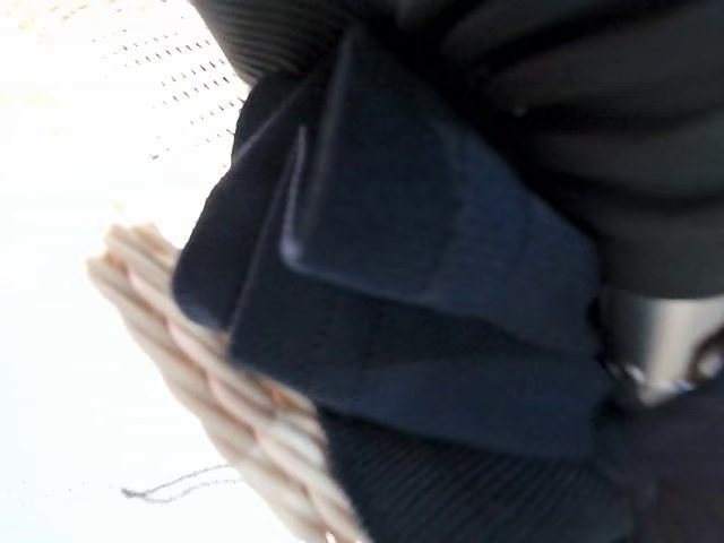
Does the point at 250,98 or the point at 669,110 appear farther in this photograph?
the point at 250,98

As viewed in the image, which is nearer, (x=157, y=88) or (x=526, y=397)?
(x=526, y=397)

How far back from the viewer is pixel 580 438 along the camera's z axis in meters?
0.070

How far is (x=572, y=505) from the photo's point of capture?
65 mm

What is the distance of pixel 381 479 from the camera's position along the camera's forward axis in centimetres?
6.6

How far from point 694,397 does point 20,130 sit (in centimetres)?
26.3

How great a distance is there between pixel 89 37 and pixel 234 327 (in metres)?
0.198

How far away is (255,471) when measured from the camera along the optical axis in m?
0.100

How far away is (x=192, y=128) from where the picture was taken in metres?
0.172

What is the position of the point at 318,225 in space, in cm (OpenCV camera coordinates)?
(-0.8, -1.0, 5.1)

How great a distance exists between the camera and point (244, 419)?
0.333ft

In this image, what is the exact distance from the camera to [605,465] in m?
0.070

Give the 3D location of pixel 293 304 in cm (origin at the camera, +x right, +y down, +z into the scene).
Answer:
(-1.4, 0.2, 6.6)

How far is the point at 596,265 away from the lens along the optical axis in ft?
0.209

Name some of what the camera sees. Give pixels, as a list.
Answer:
- cloth (396, 294)

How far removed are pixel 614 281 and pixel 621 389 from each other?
2.4 centimetres

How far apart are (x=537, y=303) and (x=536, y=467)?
3.2 centimetres

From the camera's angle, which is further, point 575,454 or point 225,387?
point 225,387
